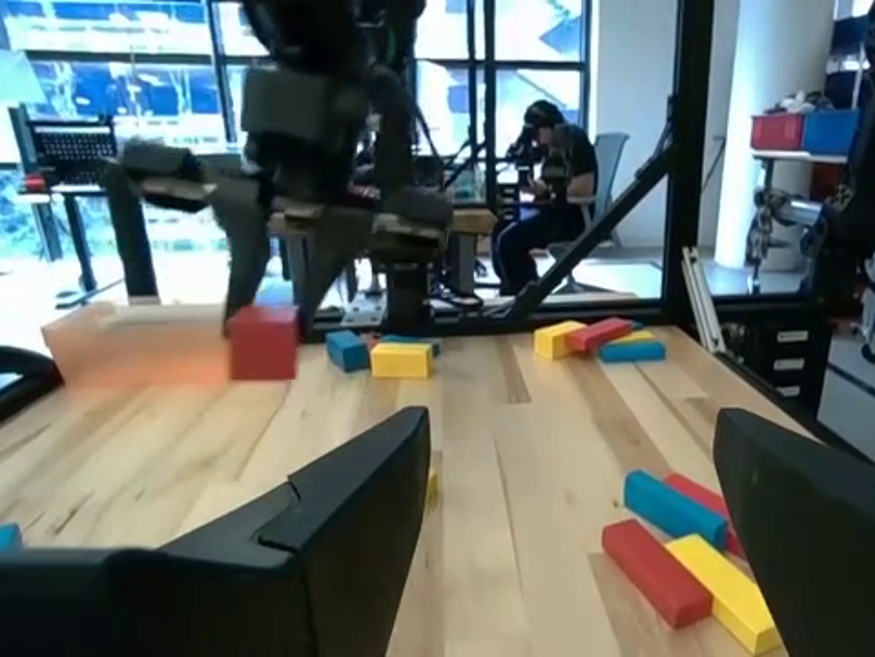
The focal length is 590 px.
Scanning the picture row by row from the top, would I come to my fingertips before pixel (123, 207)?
No.
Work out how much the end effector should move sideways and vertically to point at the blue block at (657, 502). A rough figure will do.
Just 8 cm to the right and 18 cm down.
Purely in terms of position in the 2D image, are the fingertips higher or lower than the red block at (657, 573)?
The fingertips are higher in the 2D image.
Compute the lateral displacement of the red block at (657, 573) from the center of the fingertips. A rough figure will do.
I'd say 6 cm to the right.
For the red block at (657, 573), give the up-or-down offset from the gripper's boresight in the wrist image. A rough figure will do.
18 cm down in the wrist view.
